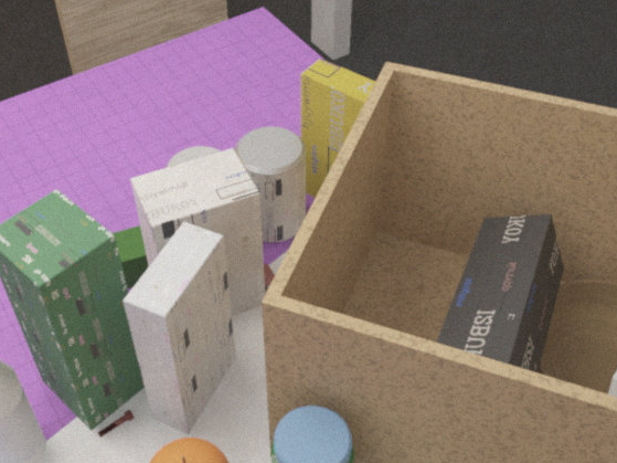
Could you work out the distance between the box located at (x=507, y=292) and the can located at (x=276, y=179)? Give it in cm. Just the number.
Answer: 25.6
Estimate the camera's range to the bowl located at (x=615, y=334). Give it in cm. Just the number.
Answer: 81.0
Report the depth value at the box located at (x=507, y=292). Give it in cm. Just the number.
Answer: 71.0
